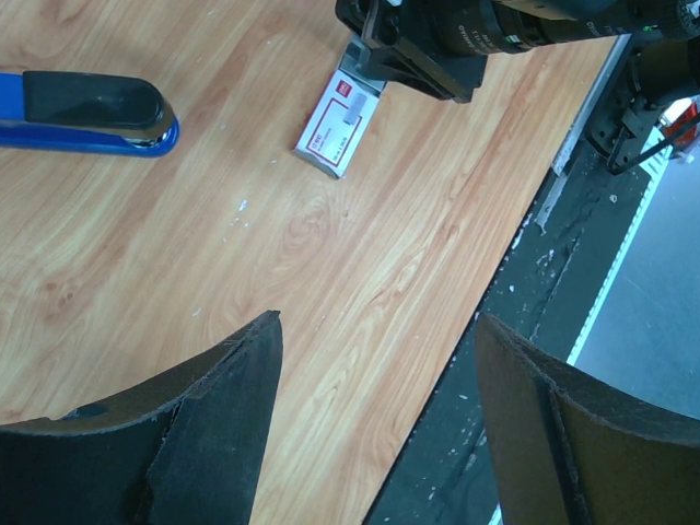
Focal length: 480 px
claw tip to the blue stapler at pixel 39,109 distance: 21.0 cm
